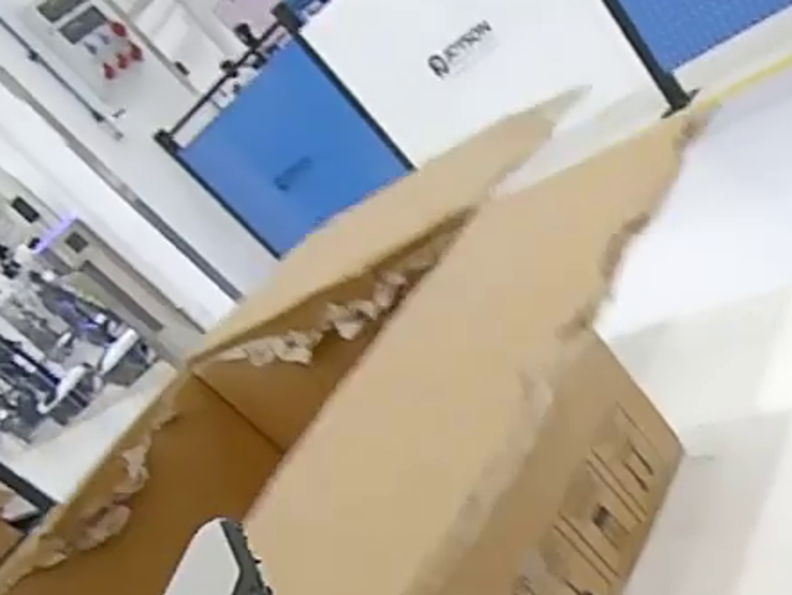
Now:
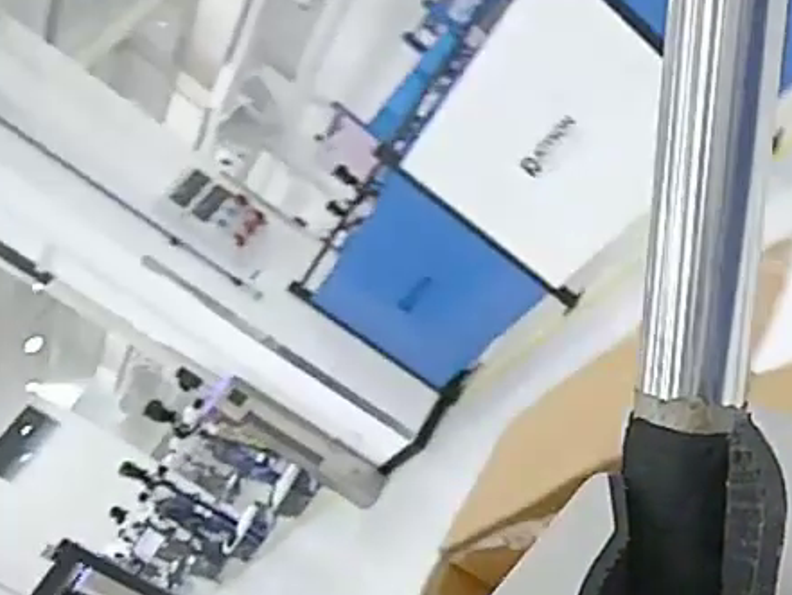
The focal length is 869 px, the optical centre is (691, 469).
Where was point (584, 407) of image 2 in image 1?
[348, 241]
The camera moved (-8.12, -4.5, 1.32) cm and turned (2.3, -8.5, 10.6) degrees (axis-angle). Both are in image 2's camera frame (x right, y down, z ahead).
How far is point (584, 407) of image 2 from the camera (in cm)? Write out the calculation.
Same point in image 1: (348, 241)
Lens distortion: small
Without the rotation = (348, 241) rotated by (-2.3, 8.5, -10.6) degrees = (461, 339)
Disparity in x = 461 - 584 = -123 px
Pixels from centre = 461 - 691 = -230 px
Depth = (focal length * move right - pixels from centre * move ahead) / disparity = (869 * (-8.12) - (-230) * 1.32) / (-123) = (-7056.28 - (-303.6)) / (-123) = -6752.68 / (-123) = 54.9 cm
